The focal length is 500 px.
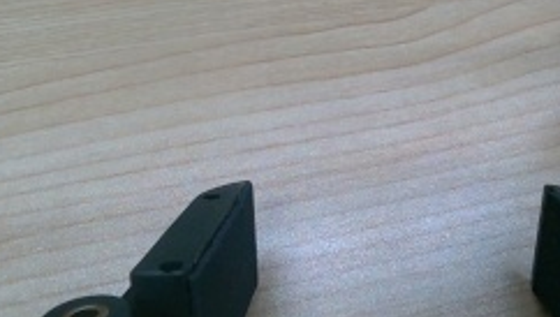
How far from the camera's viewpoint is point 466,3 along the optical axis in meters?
0.150

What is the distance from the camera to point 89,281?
0.114 meters

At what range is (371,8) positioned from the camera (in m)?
0.152

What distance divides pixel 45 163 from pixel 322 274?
7.5 cm

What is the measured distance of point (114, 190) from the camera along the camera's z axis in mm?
126

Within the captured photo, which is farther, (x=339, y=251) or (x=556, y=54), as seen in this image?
(x=556, y=54)

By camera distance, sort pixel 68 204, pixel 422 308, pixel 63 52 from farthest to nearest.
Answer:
pixel 63 52
pixel 68 204
pixel 422 308

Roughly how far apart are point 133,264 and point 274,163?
40 mm

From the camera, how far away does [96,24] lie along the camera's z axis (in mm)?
159

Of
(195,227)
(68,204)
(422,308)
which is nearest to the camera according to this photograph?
(195,227)

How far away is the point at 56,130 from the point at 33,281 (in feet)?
0.134

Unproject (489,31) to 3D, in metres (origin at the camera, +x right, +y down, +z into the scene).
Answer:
(0.061, -0.037, 0.143)

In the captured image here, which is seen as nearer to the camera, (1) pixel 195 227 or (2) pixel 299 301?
(1) pixel 195 227

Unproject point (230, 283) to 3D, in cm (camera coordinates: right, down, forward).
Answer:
(-0.8, 2.0, 7.9)

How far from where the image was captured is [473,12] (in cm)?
14.8

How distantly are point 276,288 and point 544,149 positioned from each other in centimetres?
7.5

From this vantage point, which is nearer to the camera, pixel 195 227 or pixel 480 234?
pixel 195 227

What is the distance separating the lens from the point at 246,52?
147mm

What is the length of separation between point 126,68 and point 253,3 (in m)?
0.042

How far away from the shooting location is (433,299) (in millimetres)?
103

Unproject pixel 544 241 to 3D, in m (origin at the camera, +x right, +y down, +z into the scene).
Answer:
(0.047, 0.015, 0.083)

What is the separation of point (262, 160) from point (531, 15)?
9.3 centimetres

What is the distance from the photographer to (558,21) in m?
0.142
